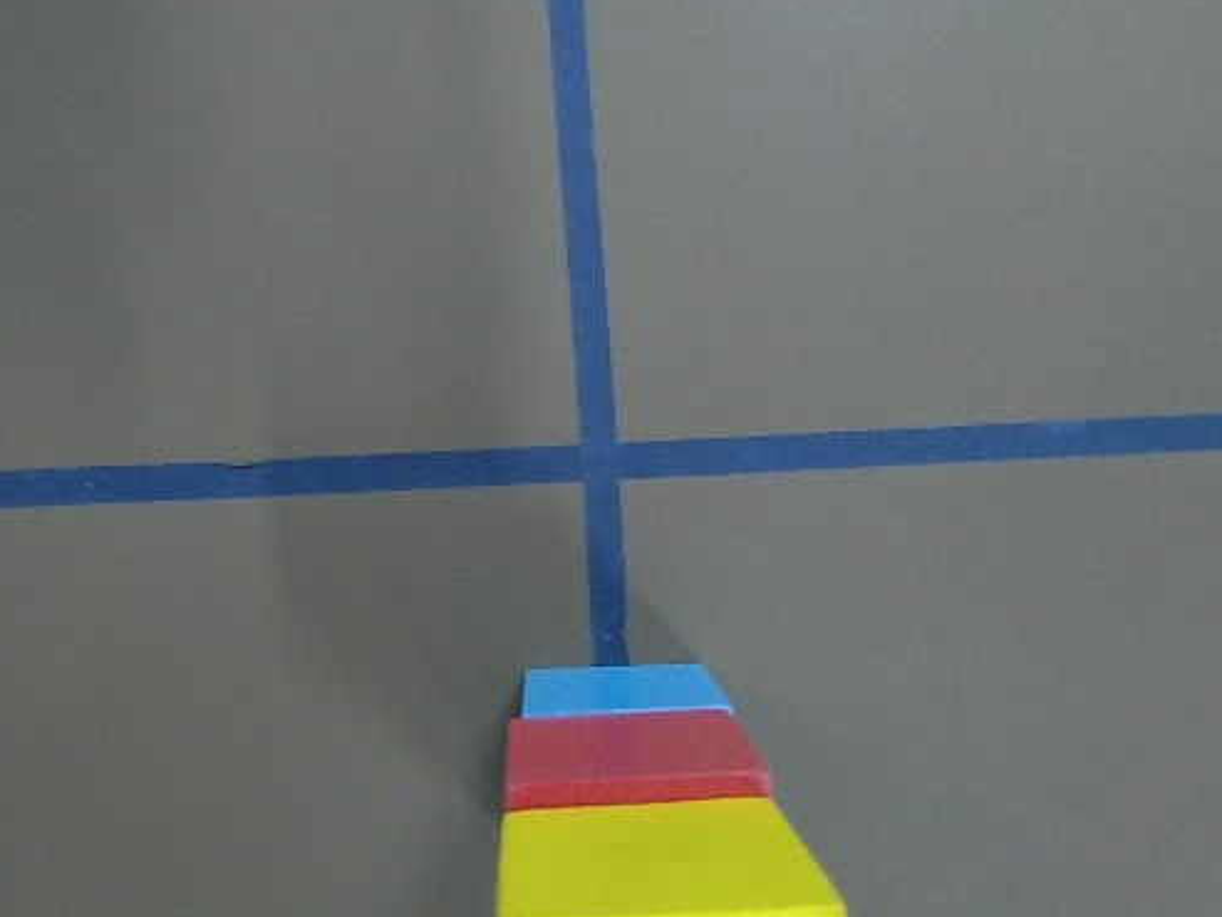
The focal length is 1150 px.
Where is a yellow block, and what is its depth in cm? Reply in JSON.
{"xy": [695, 881], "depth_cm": 18.6}
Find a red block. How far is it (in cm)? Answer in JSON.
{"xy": [695, 752], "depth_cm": 22.8}
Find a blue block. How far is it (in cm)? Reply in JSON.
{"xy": [638, 687], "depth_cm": 28.3}
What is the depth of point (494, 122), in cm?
31.3
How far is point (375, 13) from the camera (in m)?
0.315
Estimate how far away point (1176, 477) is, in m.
0.310
